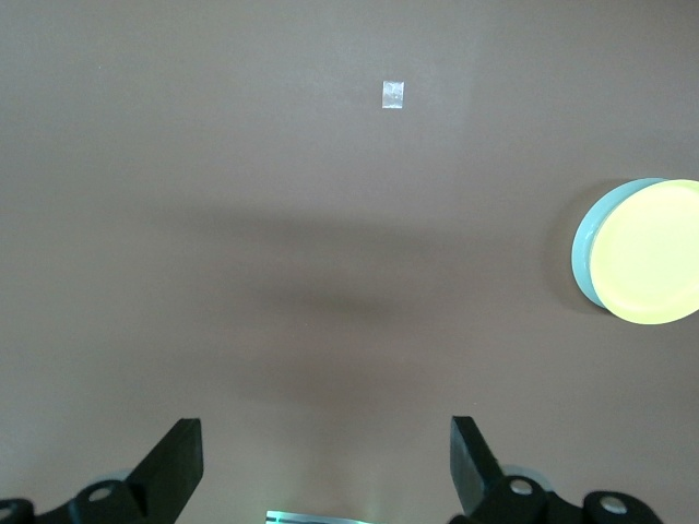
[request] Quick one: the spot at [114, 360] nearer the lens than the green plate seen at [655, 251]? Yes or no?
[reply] No
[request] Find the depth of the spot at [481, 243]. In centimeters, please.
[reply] I'd estimate 55 centimeters.
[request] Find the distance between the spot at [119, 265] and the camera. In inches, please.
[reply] I'd say 22 inches.
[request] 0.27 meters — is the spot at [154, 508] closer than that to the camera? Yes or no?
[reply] Yes
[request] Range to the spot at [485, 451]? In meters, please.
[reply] The depth is 0.12 meters.
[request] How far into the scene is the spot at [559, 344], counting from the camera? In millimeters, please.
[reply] The camera is 590 millimeters from the spot at [559, 344].
